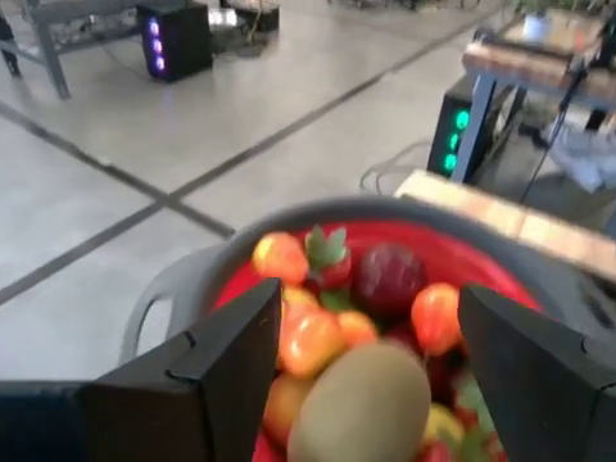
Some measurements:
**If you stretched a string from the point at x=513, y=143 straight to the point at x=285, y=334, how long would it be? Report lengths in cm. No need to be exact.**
Around 248 cm

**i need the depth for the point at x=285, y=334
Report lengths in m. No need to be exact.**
Around 0.20 m

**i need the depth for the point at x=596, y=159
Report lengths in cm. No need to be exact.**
Around 175 cm

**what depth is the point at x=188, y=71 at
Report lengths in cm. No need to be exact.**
Around 321 cm

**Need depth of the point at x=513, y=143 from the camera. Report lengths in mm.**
Around 2304 mm

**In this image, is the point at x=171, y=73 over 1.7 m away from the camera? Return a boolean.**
True

